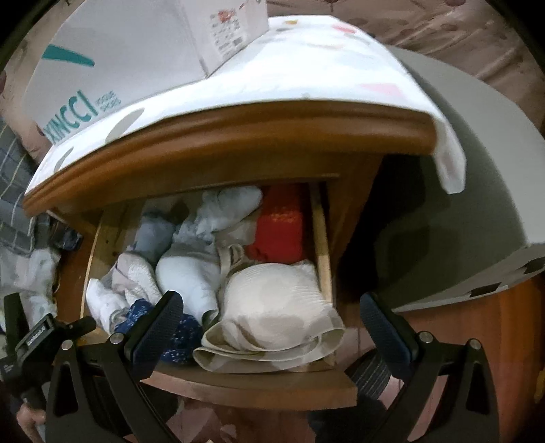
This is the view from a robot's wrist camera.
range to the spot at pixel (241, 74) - 9.4 cm
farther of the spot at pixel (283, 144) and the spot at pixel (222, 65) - the spot at pixel (222, 65)
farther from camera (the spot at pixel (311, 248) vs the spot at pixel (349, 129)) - the spot at pixel (311, 248)
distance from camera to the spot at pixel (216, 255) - 27.0 cm
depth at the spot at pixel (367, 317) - 9.2 cm
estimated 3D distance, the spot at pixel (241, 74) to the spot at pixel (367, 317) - 14.7 cm
